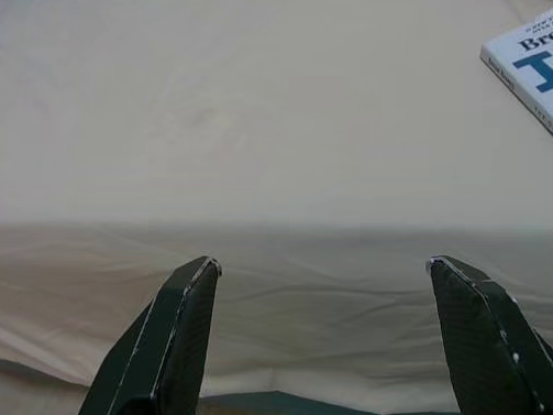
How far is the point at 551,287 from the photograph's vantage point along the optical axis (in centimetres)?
24.2

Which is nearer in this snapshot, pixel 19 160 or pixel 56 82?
pixel 19 160

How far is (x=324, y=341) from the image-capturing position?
1.127ft

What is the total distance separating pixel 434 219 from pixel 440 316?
16.3cm

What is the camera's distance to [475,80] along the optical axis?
31.1 cm

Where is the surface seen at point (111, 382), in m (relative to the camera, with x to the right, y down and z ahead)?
(-0.025, 0.027, 0.071)

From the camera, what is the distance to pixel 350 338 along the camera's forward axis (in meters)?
0.329

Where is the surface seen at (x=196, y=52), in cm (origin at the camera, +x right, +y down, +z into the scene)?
(-8.5, -16.4, 47.2)

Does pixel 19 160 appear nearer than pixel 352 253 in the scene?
No

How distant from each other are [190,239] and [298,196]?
0.281ft

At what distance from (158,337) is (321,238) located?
21.5 centimetres

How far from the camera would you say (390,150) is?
0.982 feet

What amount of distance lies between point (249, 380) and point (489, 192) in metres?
0.279

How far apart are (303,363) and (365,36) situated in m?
0.288

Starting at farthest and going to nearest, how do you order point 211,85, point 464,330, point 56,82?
point 56,82 → point 211,85 → point 464,330

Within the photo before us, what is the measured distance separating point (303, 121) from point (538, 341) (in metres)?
0.288

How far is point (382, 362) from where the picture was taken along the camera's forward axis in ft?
1.102

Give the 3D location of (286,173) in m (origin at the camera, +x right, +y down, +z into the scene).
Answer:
(0.007, -0.024, 0.319)

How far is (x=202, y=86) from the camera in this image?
42.4cm

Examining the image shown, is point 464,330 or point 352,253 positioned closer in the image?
point 464,330

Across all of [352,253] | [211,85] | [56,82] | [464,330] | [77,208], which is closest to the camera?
[464,330]

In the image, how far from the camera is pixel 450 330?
99 mm

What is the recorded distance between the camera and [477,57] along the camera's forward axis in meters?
0.326
